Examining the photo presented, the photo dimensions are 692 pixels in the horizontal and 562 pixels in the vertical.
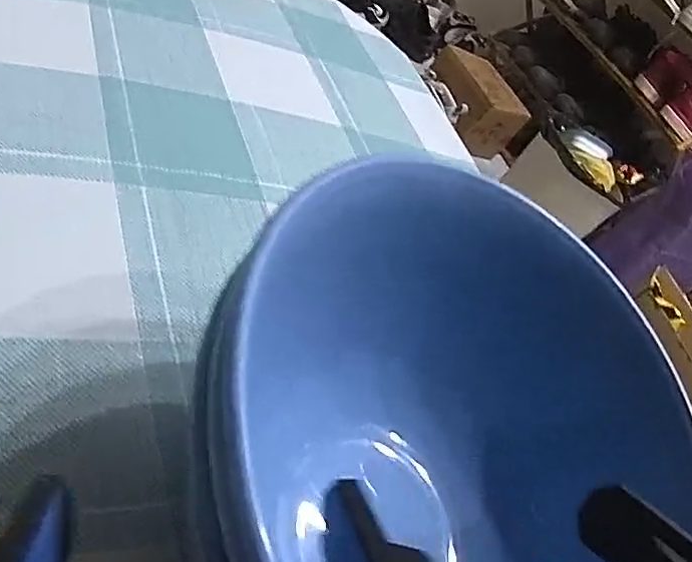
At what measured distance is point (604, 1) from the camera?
6.075 ft

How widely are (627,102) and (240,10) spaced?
5.790ft

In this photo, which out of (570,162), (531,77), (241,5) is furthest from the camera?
(531,77)

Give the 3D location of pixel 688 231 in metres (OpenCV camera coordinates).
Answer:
(0.996, -0.154, 1.557)

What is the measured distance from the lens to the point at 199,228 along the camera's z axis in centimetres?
31.3

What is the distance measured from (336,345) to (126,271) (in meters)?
0.115

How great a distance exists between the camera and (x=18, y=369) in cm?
21.3

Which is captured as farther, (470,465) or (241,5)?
(241,5)

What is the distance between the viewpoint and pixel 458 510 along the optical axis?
242mm

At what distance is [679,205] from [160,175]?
1641 mm

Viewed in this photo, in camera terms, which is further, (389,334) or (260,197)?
(260,197)

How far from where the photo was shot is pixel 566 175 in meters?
1.471

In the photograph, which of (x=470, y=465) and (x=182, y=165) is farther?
(x=182, y=165)

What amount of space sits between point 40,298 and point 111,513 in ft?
0.322

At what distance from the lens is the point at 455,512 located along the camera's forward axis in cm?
24.2

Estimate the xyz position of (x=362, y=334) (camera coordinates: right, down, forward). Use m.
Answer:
(0.006, 0.019, 0.223)

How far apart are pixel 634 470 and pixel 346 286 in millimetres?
149

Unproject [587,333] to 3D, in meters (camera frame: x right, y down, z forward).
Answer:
(0.103, 0.020, 0.245)

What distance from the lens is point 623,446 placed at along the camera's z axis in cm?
23.8

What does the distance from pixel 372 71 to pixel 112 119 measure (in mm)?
293

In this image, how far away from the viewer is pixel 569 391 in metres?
0.248

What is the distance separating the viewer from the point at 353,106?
486 millimetres

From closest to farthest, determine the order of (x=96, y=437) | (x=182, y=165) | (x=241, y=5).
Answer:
(x=96, y=437) < (x=182, y=165) < (x=241, y=5)
